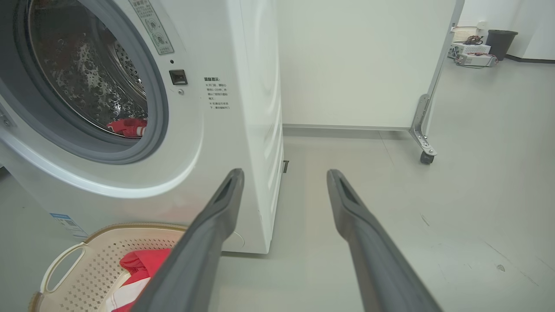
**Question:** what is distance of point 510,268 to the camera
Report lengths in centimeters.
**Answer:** roughly 46.8 cm

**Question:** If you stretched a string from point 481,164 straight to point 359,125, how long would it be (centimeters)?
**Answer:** roughly 46.7 cm

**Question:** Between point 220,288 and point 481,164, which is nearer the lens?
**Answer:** point 220,288

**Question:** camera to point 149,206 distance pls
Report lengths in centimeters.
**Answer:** roughly 43.5 cm

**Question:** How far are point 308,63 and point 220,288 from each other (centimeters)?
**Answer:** roughly 74.0 cm

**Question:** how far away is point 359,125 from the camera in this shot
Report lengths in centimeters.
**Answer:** roughly 90.5 cm

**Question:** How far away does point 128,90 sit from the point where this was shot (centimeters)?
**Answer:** roughly 56.6 cm

